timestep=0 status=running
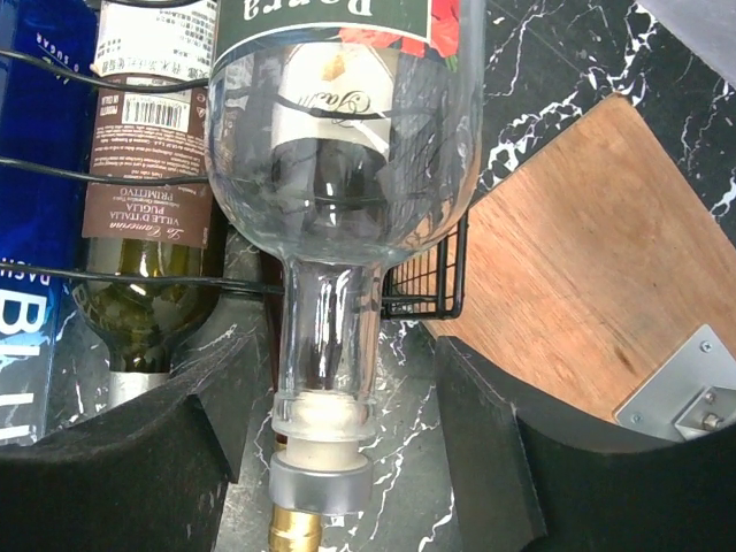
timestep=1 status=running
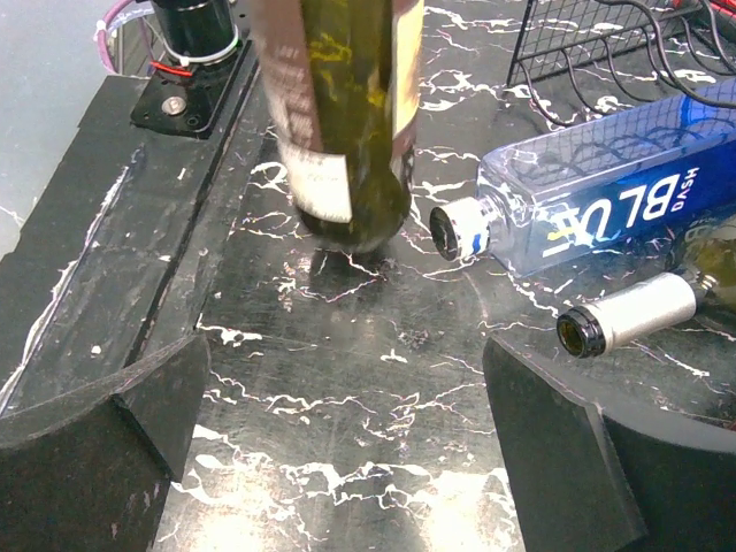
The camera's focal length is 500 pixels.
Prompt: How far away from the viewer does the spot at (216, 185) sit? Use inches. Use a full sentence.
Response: The distance between the camera and the spot at (216, 185) comes out to 15.2 in.

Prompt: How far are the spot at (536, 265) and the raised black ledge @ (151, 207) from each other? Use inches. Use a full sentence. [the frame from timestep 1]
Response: The vector from the spot at (536, 265) to the raised black ledge @ (151, 207) has a length of 11.0 in.

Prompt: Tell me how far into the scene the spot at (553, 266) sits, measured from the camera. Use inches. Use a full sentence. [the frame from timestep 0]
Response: The range from the camera to the spot at (553, 266) is 13.5 in.

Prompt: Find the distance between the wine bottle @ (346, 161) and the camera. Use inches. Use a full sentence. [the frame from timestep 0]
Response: The depth of the wine bottle @ (346, 161) is 5.3 in.

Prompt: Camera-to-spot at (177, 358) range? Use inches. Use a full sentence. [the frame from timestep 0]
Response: Seen from the camera, the spot at (177, 358) lies at a depth of 11.9 in.

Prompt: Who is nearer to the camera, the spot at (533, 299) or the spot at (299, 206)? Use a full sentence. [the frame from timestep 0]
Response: Between the spot at (533, 299) and the spot at (299, 206), the one closer to the camera is the spot at (299, 206).

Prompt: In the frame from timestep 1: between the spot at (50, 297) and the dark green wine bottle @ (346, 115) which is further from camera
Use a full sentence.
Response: Given the spot at (50, 297) and the dark green wine bottle @ (346, 115), the farther one from the lens is the spot at (50, 297).

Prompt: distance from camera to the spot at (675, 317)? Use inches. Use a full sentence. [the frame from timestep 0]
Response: Seen from the camera, the spot at (675, 317) lies at a depth of 14.1 in.

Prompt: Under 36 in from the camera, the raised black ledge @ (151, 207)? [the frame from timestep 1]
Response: yep

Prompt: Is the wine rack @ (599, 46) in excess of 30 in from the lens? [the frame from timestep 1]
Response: nope

